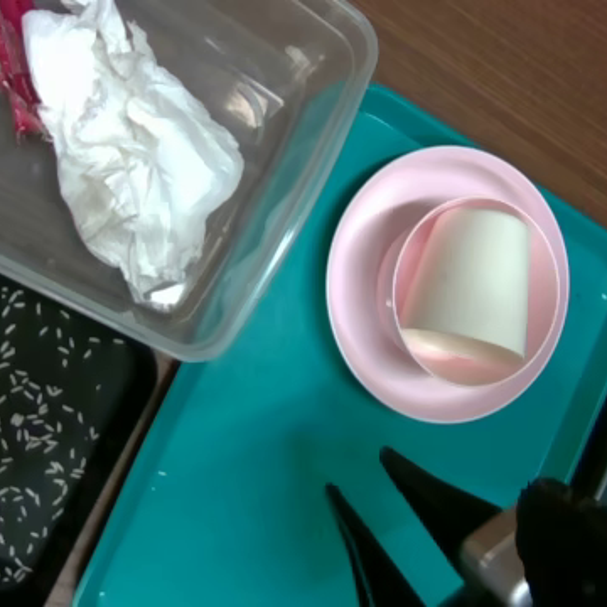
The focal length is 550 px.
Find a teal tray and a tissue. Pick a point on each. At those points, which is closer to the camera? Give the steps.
Teal tray: at (270, 427), depth ≈ 36.3 cm
Tissue: at (150, 161), depth ≈ 30.0 cm
Compare the depths: 30.0 < 36.3
Closer: tissue
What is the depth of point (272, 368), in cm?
36.2
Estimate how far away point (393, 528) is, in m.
0.39
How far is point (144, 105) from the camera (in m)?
0.29
